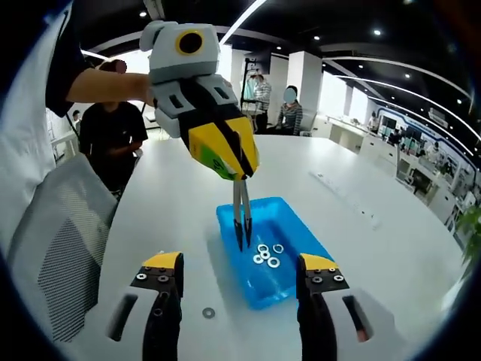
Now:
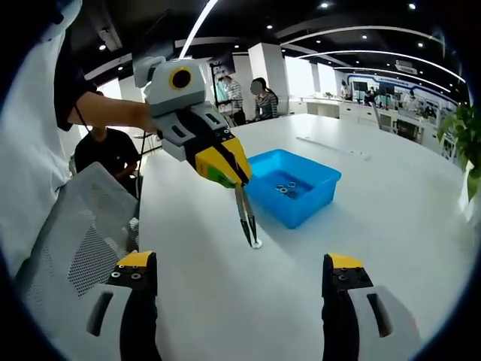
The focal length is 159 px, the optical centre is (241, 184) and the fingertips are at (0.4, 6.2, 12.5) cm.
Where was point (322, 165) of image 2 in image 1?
[315, 238]
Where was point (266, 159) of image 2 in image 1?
[262, 207]
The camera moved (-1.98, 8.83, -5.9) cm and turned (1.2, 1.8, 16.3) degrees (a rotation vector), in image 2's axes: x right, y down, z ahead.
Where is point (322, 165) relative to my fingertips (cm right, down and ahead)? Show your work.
Match in image 1: (315, 238)
Lens distortion: too large to triangulate
Depth by eye ≈ 25.2 cm
Right of the camera ≈ 14.2 cm
Down from the camera ≈ -3.2 cm
From the fingertips = (right, down, depth) - fingertips = (14.2, -3.2, 25.2) - (0.4, 6.2, 12.5) = (13.8, -9.4, 12.7) cm
If I closed now, would that point be between the fingertips? no
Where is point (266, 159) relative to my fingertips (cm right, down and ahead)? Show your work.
Match in image 1: (262, 207)
Lens distortion: small
Corrected for the turn = (262, 207) rotated by (-1.2, -1.8, -16.3) degrees = (263, 204)
Disparity in y = 204 - 159 = 45 px
Pixels from centre = 204 - 184 = 20 px
Depth = (focal length × move down - pixels from centre × move ahead) / disparity = (159 × 8.83 - 20 × (-5.9)) / 45 = (1403.97 - (-118)) / 45 = 1521.97 / 45 = 33.8 cm
Right of the camera = (x - centre x) × depth / focal length = (266 - 241) × 33.8 / 159 = 5.3 cm
Down from the camera = (y - centre y) × depth / focal length = (159 - 184) × 33.8 / 159 = -5.3 cm
From the fingertips = (right, down, depth) - fingertips = (5.3, -5.3, 33.8) - (0.4, 6.2, 12.5) = (4.9, -11.5, 21.3) cm
If I closed now, would that point be between the fingertips? no
